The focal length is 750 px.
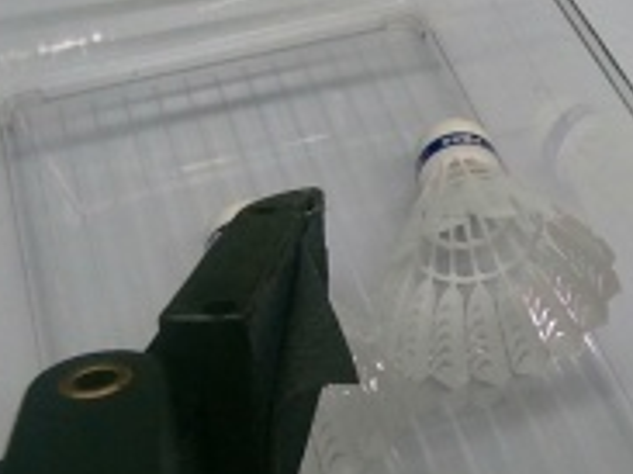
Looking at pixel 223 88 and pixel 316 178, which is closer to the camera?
pixel 316 178

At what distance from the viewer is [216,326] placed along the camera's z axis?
0.261 ft

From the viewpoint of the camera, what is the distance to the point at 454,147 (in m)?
0.22

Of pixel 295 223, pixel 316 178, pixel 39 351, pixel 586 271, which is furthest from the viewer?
pixel 316 178

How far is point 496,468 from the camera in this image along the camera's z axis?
0.19 metres

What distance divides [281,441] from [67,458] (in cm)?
2.6

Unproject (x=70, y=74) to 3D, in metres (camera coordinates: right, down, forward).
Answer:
(-0.082, -0.055, 0.284)

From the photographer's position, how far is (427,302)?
0.22 meters

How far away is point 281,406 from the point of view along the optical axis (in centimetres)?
8.7

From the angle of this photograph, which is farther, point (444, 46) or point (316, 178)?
point (444, 46)

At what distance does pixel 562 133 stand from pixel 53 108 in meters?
0.17

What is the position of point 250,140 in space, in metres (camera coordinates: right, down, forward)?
(-0.020, -0.032, 0.264)

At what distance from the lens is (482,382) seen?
20.8 cm

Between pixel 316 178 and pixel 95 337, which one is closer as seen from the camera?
pixel 95 337

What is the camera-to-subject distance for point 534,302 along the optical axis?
217mm

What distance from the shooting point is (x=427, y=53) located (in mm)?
282

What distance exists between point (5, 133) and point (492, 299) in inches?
6.63

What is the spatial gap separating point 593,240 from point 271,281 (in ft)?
0.41

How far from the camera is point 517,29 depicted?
0.947 feet

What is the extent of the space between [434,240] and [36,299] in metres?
0.12

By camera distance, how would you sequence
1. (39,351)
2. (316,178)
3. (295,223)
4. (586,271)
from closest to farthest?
1. (295,223)
2. (586,271)
3. (39,351)
4. (316,178)

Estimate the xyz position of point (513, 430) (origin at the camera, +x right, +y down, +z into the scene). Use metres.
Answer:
(0.055, 0.054, 0.200)

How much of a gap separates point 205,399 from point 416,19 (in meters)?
0.24
